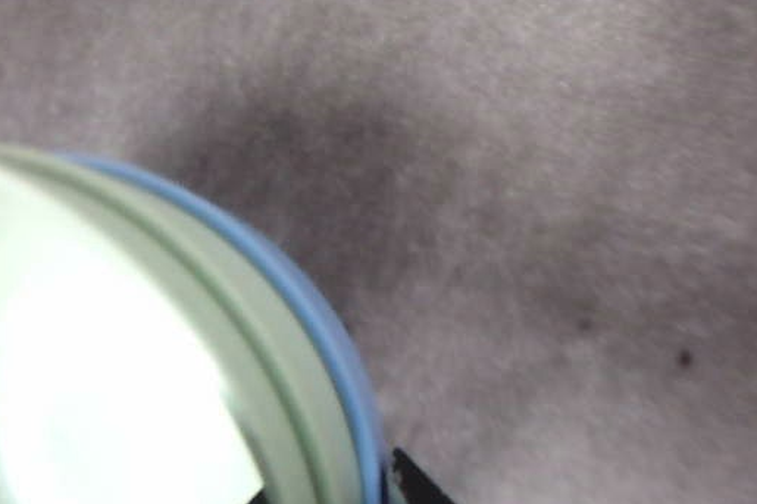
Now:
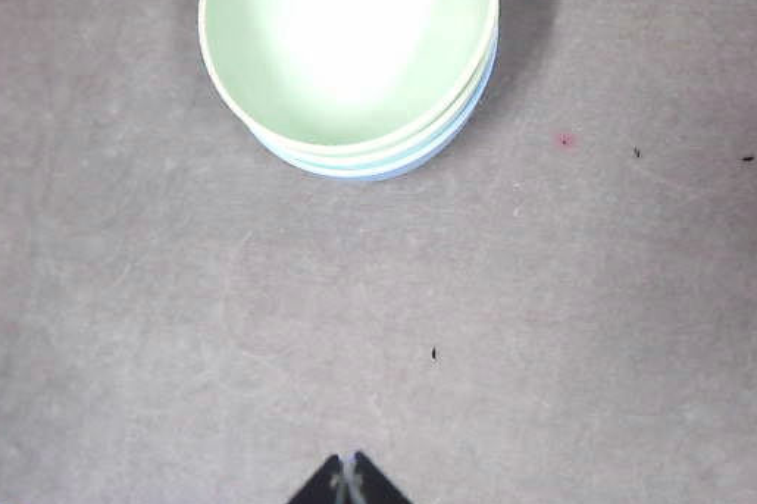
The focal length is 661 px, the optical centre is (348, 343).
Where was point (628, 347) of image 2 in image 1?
out of view
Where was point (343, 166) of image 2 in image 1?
out of view
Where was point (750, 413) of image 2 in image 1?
out of view
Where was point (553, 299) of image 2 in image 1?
out of view
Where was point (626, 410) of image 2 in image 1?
out of view
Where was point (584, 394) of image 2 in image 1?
out of view
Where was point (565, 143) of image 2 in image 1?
out of view
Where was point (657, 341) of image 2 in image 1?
out of view
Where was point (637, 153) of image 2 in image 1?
out of view
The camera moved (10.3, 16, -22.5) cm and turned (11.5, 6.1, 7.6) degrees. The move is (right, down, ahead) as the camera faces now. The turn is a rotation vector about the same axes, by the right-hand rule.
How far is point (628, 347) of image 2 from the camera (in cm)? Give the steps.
In image 1: out of view, so can't triangulate
Depth ≈ 34.4 cm
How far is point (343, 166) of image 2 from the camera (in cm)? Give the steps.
In image 1: out of view, so can't triangulate
Depth ≈ 31.6 cm
